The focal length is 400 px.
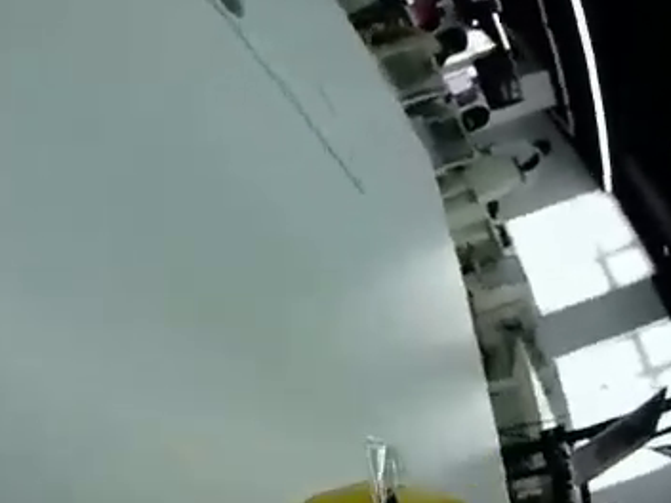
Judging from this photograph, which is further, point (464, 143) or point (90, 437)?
point (464, 143)

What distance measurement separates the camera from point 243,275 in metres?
0.208

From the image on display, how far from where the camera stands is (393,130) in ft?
2.512

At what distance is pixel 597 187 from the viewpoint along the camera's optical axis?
486.0 cm

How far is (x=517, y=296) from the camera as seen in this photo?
437.3 centimetres

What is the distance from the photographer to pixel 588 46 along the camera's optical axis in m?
3.344

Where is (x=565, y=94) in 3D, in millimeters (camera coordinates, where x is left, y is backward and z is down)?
(-3409, -5160, -2541)

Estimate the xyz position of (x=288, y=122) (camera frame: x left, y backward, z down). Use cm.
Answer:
(4.1, -33.2, -11.0)

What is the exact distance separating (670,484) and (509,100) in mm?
4362

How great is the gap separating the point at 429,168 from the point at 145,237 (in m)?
0.977

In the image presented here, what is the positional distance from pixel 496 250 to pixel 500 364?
1.340 meters

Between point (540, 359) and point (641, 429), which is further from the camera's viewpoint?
point (540, 359)

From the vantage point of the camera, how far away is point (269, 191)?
0.864ft

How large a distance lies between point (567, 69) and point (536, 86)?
2.753ft

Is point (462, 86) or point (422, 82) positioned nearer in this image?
point (422, 82)

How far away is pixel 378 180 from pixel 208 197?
1.127 ft

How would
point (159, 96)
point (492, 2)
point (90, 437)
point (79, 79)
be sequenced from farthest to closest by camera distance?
point (492, 2), point (159, 96), point (79, 79), point (90, 437)

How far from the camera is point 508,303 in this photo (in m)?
4.406

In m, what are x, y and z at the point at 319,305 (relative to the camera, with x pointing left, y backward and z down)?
(0.011, -0.264, 0.035)

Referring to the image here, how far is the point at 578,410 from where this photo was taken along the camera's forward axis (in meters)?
3.637

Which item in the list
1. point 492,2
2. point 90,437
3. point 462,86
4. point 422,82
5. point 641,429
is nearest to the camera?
point 90,437

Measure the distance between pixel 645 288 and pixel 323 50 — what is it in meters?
5.141

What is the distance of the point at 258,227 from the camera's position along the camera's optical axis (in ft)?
0.776
